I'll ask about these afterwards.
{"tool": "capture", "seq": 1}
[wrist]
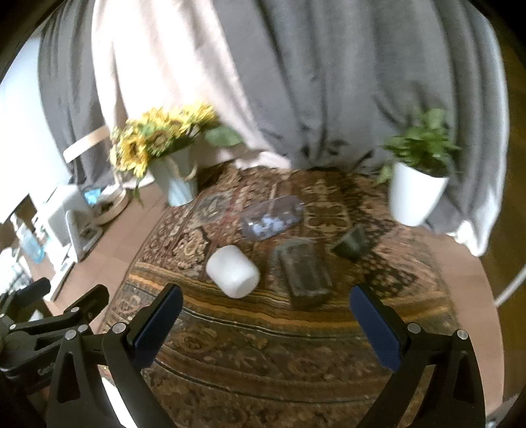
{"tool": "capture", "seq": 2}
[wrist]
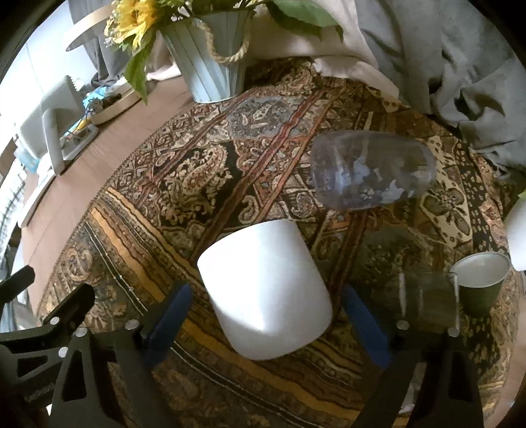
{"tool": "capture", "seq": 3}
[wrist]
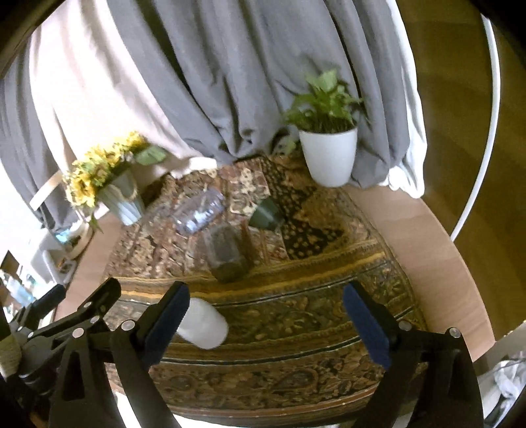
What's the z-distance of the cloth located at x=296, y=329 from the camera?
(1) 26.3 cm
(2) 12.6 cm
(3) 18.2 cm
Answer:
1
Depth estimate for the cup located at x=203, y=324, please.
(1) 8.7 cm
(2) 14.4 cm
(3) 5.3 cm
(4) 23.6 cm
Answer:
4
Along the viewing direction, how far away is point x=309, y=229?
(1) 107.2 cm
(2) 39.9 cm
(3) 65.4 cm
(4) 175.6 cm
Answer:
2
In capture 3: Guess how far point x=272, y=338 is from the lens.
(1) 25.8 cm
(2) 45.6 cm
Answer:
1
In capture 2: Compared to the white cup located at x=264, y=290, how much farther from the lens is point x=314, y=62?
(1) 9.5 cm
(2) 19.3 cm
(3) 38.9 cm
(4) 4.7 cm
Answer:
2
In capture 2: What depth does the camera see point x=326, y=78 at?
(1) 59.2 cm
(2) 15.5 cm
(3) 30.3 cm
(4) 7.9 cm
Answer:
3
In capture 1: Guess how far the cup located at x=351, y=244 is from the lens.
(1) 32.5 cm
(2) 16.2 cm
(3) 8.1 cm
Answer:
1
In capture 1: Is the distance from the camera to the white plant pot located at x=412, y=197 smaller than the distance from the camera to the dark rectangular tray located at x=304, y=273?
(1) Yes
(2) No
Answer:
2
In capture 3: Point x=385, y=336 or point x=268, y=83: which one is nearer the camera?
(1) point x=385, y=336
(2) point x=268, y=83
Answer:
1
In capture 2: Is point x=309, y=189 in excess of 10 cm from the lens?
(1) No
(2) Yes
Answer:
2
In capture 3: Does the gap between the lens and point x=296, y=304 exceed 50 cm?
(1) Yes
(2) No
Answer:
2
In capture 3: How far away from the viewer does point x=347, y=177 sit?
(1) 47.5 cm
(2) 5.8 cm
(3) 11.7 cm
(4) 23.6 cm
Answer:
1
